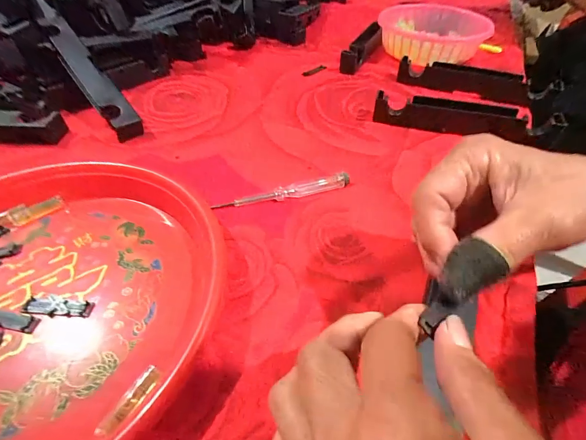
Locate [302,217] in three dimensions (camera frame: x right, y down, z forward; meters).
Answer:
(0.008, -0.002, 0.289)

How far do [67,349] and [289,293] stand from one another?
14.5cm

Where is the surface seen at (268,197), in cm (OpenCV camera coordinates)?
(-2.3, -2.1, 30.3)

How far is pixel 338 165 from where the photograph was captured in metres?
0.340

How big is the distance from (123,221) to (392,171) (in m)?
0.253

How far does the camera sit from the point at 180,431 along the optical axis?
0.567 ft

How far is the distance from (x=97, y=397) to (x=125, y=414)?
0.92 inches

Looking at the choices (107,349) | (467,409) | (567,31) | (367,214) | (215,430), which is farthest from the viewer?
(567,31)

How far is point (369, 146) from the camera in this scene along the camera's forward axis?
0.360 metres

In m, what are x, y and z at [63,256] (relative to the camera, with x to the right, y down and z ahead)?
(-0.178, 0.029, 0.253)

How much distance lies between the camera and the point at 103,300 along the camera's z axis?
228 mm

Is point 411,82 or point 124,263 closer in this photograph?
point 124,263

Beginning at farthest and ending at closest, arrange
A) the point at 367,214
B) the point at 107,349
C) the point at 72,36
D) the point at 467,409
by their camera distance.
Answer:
the point at 72,36
the point at 367,214
the point at 107,349
the point at 467,409

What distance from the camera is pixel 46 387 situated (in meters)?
0.190

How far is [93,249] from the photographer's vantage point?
258mm

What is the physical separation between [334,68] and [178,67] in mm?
239

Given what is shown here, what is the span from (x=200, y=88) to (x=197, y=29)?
105 mm

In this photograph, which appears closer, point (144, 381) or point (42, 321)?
point (144, 381)

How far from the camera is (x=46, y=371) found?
0.645 feet

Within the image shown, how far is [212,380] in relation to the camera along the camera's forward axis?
19.2cm

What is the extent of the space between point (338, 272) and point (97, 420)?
6.76 inches

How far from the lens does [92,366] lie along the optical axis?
199 mm
